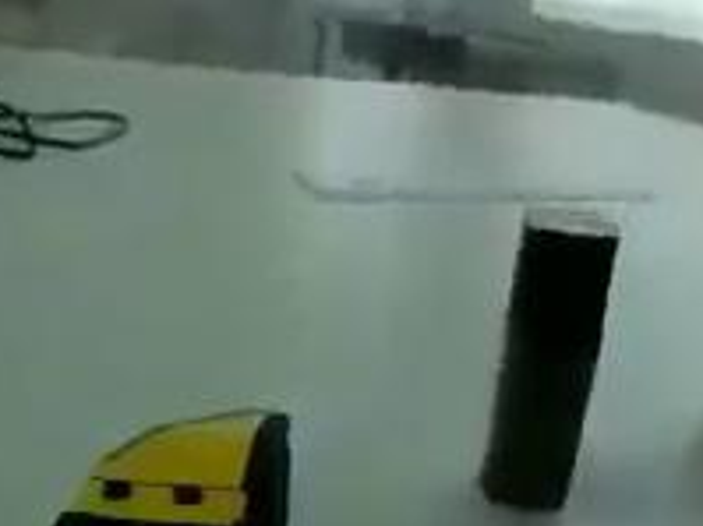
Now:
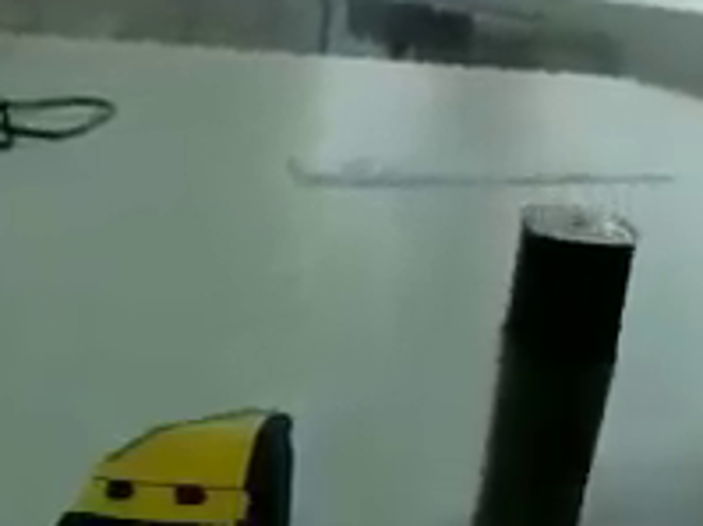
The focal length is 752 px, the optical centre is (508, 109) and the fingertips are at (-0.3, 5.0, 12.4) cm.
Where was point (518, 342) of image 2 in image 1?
[521, 326]
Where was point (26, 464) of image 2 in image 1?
[40, 459]
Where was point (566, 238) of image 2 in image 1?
[561, 236]
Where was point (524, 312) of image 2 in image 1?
[526, 300]
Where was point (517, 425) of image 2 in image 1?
[519, 400]
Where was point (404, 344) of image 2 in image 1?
[398, 353]
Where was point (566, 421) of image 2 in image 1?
[559, 402]
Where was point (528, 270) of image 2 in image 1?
[528, 263]
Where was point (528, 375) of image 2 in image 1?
[528, 357]
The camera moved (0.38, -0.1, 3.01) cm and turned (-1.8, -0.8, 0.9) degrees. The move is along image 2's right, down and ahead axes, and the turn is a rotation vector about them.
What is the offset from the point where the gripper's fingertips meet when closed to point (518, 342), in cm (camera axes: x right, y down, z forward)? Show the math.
Match in image 1: (521, 326)
Lens distortion: small
With the camera's turn undone = (521, 326) rotated by (1.8, 0.8, -0.9) degrees = (535, 300)
Shift in y = 300 - 342 = -42 px
Pixels from centre = 300 - 109 = 191 px
Depth = (focal length * move down - pixels from centre * move ahead) / shift = (752 * (-0.1) - 191 * 3.01) / (-42) = (-75.2 - 574.91) / (-42) = -650.11 / (-42) = 15.5 cm
Right of the camera ~ 0.2 cm
Down from the camera ~ 5.0 cm
From the fingertips = (right, down, depth) - fingertips = (0.2, 5.0, 15.5) - (-0.3, 5.0, 12.4) = (0.5, 0.0, 3.1) cm
Between the fingers? no
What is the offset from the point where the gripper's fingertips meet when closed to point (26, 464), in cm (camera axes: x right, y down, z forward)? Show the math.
Match in image 1: (40, 459)
Lens distortion: too large to triangulate
Depth by eye ~ 14.9 cm
Right of the camera ~ -12.5 cm
Down from the camera ~ 9.2 cm
From the fingertips = (right, down, depth) - fingertips = (-12.5, 9.2, 14.9) - (-0.3, 5.0, 12.4) = (-12.2, 4.2, 2.5) cm
Between the fingers? no
